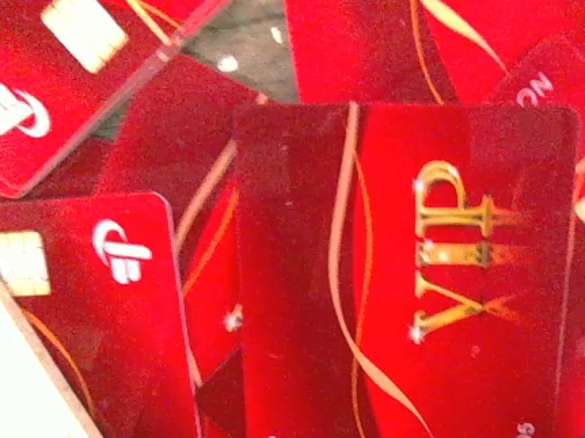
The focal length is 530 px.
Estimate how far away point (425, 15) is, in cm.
8.1
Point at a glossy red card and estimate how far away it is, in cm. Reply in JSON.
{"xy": [402, 229], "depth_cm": 8.6}
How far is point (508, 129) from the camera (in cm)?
8.3
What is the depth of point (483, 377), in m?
0.091
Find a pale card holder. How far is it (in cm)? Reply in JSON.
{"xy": [10, 433], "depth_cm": 9.2}
